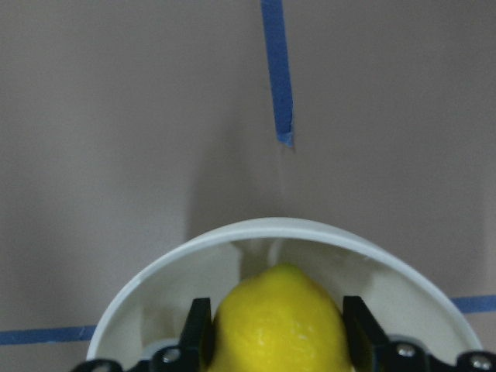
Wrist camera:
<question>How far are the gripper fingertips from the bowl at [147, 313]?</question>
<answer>6.0 centimetres.</answer>
